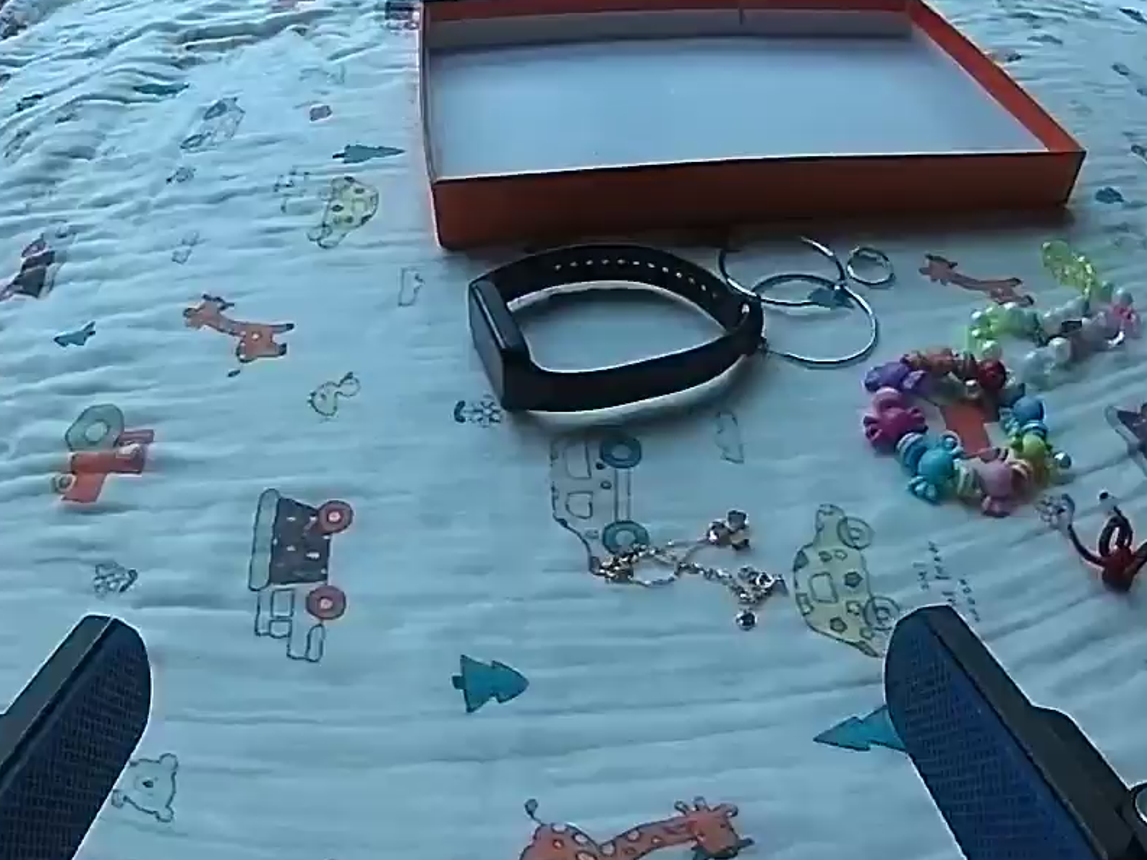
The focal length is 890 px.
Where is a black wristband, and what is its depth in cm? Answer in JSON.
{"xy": [524, 388], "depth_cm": 27.2}
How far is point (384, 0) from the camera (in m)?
0.525
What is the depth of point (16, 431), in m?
0.282
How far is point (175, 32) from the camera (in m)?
0.508
